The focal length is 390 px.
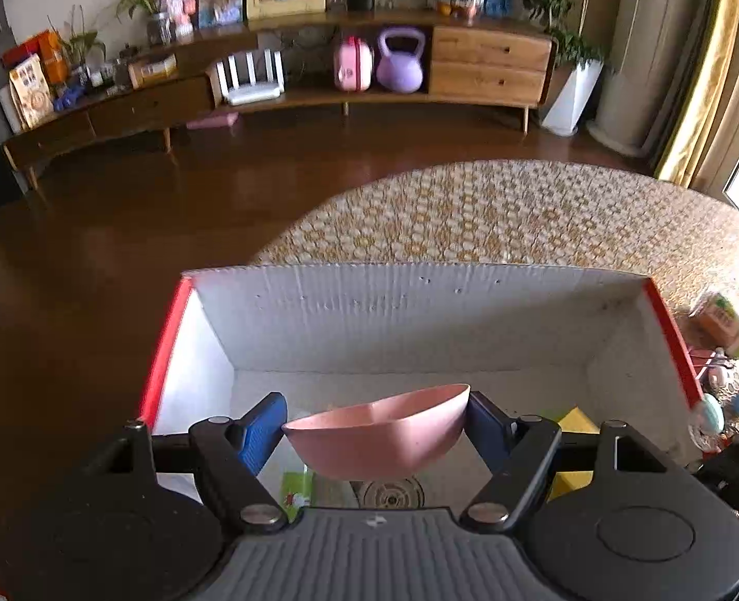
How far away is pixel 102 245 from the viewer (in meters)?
1.12

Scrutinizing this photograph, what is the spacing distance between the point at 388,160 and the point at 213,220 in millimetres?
653

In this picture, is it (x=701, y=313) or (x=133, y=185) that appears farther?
(x=133, y=185)

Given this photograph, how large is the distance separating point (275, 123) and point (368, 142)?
45.0 cm

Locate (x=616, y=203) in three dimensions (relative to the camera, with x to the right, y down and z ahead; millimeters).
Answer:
(319, -127, 418)

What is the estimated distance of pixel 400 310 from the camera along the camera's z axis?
0.22m

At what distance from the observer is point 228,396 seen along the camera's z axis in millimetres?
254

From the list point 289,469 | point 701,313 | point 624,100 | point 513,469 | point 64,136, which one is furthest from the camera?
point 624,100

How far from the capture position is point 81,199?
1.29 m

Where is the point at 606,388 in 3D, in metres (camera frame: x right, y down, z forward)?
(0.170, 0.063, 0.237)

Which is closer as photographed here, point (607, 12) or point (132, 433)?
point (132, 433)

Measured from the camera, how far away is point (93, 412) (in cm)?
77.9

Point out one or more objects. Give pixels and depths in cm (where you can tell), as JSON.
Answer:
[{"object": "pink bowl", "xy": [379, 441], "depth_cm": 11.3}, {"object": "green-capped bottle", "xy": [723, 321]}, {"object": "green-white packet", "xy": [295, 487], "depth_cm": 20.7}, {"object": "carton", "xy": [578, 420]}, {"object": "red-edged cardboard box", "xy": [429, 319], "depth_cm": 22.8}]

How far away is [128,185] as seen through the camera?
131.7cm

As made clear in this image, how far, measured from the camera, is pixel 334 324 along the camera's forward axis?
0.759 ft

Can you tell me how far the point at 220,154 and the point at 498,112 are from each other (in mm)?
1253

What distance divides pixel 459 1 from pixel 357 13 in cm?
40.2

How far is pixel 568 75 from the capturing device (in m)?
1.26
